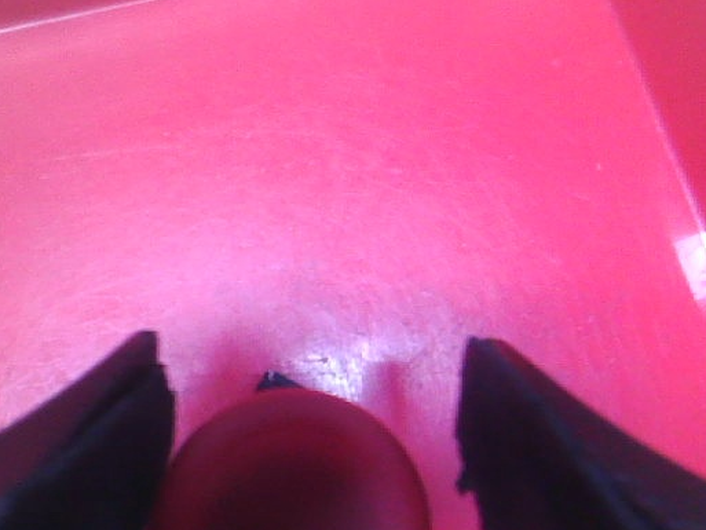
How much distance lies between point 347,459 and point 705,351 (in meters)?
0.135

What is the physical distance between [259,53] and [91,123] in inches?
1.97

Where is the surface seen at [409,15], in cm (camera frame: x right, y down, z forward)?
(1.7, -7.3, 19.7)

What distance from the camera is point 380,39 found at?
0.194 m

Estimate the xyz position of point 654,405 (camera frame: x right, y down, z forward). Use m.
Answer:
(0.078, 0.036, 0.182)

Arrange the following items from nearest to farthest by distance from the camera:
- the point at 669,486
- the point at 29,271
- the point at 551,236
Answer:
the point at 669,486 < the point at 29,271 < the point at 551,236

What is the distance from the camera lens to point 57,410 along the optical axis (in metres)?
0.086

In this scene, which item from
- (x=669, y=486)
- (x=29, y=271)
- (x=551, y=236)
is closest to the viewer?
(x=669, y=486)

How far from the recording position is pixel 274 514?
0.087 meters

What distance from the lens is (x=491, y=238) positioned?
18.6 centimetres

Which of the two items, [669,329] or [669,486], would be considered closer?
[669,486]

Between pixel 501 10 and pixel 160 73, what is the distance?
4.02 inches

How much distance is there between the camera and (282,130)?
18.4 cm

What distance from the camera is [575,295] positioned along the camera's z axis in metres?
0.186

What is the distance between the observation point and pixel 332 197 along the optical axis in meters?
0.182

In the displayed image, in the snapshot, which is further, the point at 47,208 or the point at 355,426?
the point at 47,208

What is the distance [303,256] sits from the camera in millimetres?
178

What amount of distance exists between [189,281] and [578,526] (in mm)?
116

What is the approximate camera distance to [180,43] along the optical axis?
0.185 meters

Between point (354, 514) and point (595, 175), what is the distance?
13.8cm

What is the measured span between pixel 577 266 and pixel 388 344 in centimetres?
5.7

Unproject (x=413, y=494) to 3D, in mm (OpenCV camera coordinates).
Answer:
(8, 31, 94)

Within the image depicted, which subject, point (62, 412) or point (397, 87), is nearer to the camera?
point (62, 412)
